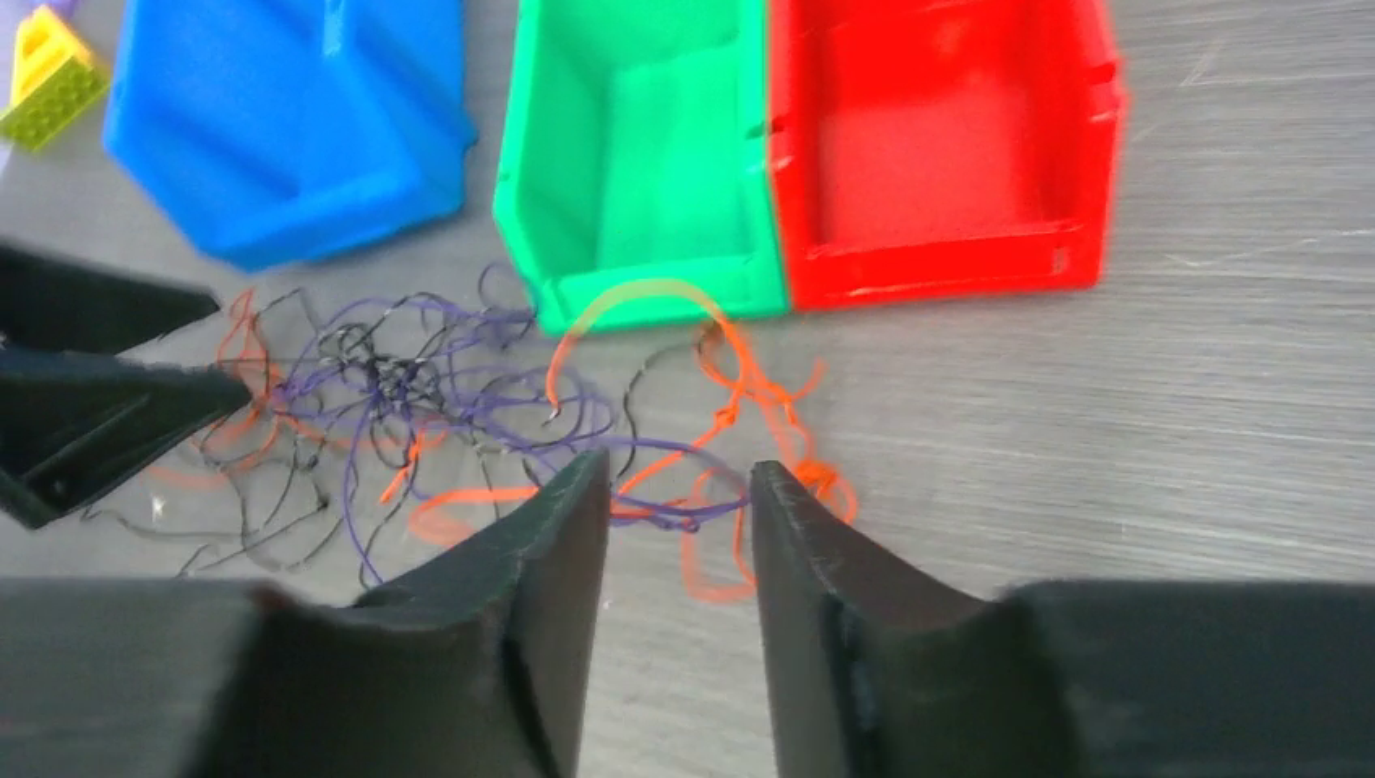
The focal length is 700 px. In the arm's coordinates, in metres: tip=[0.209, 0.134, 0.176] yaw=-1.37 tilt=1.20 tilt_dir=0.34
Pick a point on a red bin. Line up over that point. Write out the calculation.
Red bin: at (947, 101)
Where the gripper would land: (816, 536)
Gap right in the image ≈ 0.073 m
Gap up in the image ≈ 0.200 m
Image right, in the arm's axes = (cos(yaw), sin(yaw)) = (cos(-1.37), sin(-1.37)) = (0.199, -0.980)
Image up, in the arm's axes = (-sin(yaw), cos(yaw)) = (0.980, 0.199)
Move = gap right × image right + gap up × image up = 0.073 × (0.199, -0.980) + 0.200 × (0.980, 0.199) = (0.211, -0.032) m
Goal = tip + move = (0.209, 0.134) + (0.211, -0.032) = (0.420, 0.102) m
Distance to move = √(0.211² + (-0.032)²) = 0.213 m
Lined up to begin with (within 0.02 m)? 0.213 ≥ 0.02, so no
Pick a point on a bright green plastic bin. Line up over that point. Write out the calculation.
Bright green plastic bin: at (633, 187)
Where the gripper would land: (816, 536)
Gap right in the image ≈ -0.088 m
Gap up in the image ≈ 0.186 m
Image right, in the arm's axes = (cos(yaw), sin(yaw)) = (cos(-1.37), sin(-1.37)) = (0.199, -0.980)
Image up, in the arm's axes = (-sin(yaw), cos(yaw)) = (0.980, 0.199)
Move = gap right × image right + gap up × image up = -0.088 × (0.199, -0.980) + 0.186 × (0.980, 0.199) = (0.165, 0.123) m
Goal = tip + move = (0.209, 0.134) + (0.165, 0.123) = (0.374, 0.257) m
Distance to move = √(0.165² + 0.123²) = 0.206 m
Lined up to begin with (within 0.02 m)? 0.206 ≥ 0.02, so no
